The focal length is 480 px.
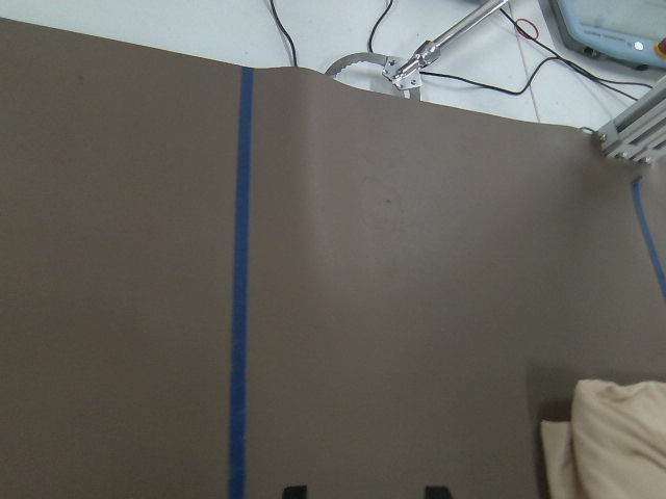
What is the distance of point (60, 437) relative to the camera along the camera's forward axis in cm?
27.4

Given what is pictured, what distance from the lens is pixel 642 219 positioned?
0.488 meters

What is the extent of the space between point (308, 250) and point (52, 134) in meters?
0.200

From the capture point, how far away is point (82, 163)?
341 mm

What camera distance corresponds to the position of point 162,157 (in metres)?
0.361

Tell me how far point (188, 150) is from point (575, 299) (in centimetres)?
34.8

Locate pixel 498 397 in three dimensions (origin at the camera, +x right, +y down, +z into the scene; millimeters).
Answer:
(124, 109, 363)

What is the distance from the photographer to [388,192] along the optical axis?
1.343 feet

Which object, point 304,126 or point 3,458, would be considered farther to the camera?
point 304,126

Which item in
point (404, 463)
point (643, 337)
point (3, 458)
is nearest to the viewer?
point (3, 458)

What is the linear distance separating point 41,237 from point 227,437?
17.6 cm

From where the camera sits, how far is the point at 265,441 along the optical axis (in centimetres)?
30.5

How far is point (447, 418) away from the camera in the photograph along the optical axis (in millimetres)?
345

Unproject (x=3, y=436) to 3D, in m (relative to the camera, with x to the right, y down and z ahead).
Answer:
(-0.183, 0.102, 0.267)

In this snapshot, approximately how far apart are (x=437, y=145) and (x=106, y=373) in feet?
1.080

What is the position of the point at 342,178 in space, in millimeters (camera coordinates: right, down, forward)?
(8, -62, 402)

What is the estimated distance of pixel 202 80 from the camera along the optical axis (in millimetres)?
399

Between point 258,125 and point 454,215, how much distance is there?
18.3 cm

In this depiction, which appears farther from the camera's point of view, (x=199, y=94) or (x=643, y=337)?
(x=643, y=337)

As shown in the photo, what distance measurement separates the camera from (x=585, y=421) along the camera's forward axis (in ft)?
1.226

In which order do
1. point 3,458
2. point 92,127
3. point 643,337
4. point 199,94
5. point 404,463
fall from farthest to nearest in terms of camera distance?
point 643,337 → point 199,94 → point 92,127 → point 404,463 → point 3,458

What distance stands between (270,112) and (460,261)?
0.663 feet

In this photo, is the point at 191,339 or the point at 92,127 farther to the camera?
the point at 92,127
